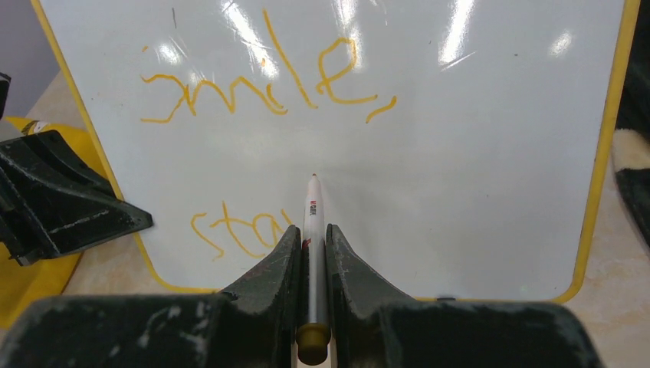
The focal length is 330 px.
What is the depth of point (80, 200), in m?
0.272
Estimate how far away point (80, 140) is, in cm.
44.0
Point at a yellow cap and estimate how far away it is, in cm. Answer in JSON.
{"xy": [312, 335], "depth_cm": 8.8}
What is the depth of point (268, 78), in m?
0.212
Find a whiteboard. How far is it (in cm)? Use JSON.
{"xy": [425, 100], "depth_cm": 19.7}
